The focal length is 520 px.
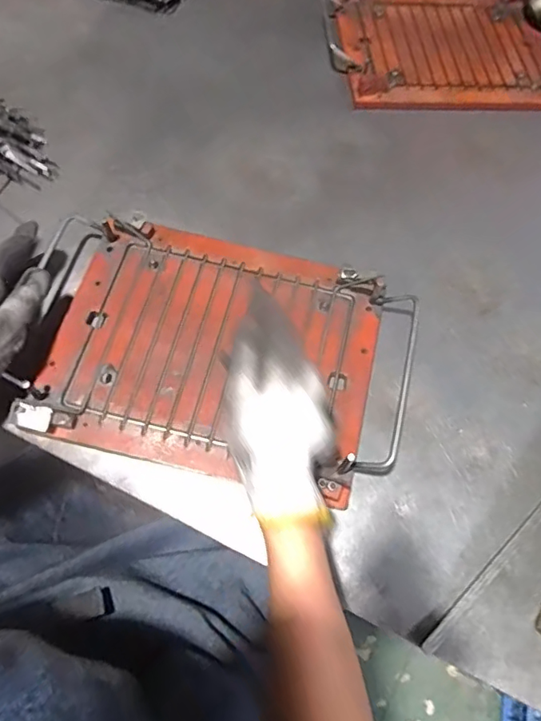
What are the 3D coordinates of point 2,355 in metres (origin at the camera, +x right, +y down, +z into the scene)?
(-0.223, -0.005, 0.440)

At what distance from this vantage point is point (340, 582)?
449mm

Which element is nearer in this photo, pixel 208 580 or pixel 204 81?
pixel 208 580

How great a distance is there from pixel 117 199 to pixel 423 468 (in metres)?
0.44

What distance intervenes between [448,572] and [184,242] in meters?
0.41

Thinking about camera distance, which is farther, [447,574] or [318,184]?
[318,184]

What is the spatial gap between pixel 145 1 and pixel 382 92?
0.36 m

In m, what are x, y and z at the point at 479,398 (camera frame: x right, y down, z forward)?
(0.210, 0.038, 0.519)

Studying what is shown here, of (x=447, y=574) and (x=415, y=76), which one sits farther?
(x=415, y=76)

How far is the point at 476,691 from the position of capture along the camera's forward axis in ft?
3.37

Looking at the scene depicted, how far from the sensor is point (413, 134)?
65.5 cm

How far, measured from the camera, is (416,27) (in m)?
0.75

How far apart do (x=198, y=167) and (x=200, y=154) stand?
0.061ft

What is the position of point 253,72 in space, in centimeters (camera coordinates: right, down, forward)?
(-2.2, -38.0, 68.3)

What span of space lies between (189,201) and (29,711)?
0.50 metres

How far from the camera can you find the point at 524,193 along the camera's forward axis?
0.64 meters

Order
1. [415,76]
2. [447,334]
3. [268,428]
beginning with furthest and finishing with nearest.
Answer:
[415,76] → [447,334] → [268,428]

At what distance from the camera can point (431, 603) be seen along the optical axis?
0.44 metres

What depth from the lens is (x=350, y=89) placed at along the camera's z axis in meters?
0.68

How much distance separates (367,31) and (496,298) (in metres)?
0.44

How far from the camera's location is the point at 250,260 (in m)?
0.55

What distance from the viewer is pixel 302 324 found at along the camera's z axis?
0.53m

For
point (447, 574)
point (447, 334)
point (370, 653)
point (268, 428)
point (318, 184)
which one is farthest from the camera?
point (370, 653)
